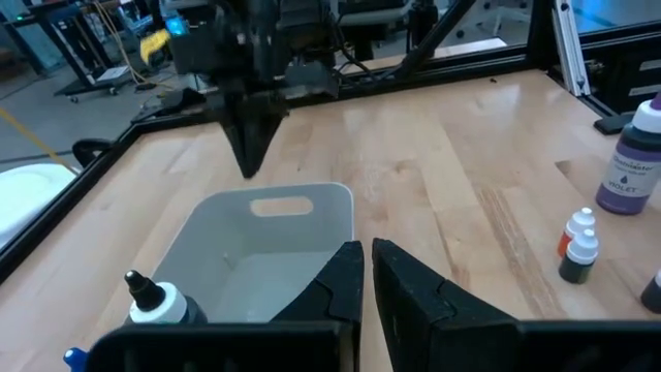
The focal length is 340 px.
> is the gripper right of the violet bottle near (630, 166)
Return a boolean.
False
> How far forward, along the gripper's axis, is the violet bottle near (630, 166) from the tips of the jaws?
~6.4 inches.
